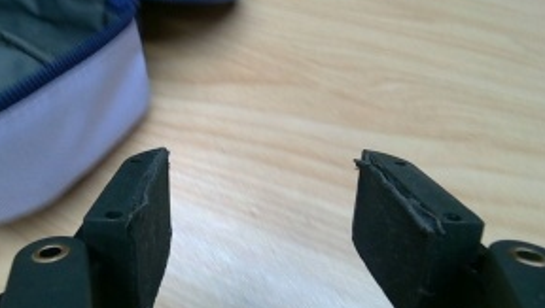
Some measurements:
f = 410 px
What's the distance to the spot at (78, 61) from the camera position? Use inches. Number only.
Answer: 5.2
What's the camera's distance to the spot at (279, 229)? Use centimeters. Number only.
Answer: 14.9
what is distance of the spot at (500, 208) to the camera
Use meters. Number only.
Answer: 0.167
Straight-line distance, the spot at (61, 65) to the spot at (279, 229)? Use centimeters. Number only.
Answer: 9.2
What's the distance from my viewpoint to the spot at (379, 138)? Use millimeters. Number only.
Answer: 186
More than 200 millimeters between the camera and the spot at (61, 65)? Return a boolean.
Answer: false
